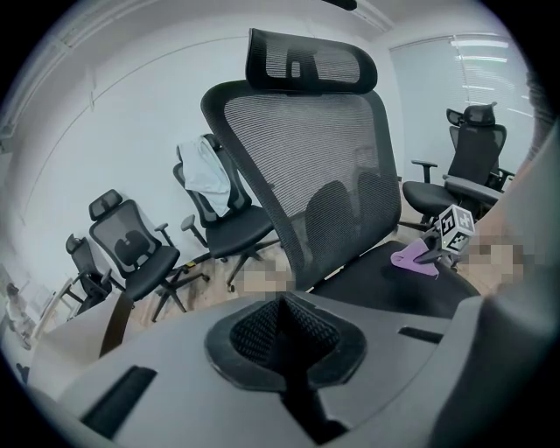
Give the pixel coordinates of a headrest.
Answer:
(311, 60)

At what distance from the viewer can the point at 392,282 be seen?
31.9 cm

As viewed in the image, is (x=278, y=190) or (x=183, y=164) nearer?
(x=278, y=190)

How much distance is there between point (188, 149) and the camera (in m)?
0.806

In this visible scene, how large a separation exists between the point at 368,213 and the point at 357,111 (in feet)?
0.956

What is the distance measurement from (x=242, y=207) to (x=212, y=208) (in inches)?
10.15

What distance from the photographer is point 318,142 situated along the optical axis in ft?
0.837

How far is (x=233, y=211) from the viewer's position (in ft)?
3.598

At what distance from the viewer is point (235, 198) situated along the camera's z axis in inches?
42.50

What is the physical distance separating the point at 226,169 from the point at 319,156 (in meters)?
0.945

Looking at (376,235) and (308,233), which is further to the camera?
(376,235)

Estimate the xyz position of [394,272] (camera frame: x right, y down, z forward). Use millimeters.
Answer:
(373, 154, 341)

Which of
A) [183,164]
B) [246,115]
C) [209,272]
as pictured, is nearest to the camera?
[246,115]

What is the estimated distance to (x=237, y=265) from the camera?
1.033 m

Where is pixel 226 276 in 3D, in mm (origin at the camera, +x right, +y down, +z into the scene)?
(-498, 465, 1124)

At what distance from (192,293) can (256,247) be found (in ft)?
2.504

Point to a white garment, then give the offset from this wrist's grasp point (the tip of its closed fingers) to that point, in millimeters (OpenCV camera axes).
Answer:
(205, 175), offset (-584, -438, 789)

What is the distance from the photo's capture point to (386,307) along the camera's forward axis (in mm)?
267

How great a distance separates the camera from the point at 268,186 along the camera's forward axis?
0.236 m
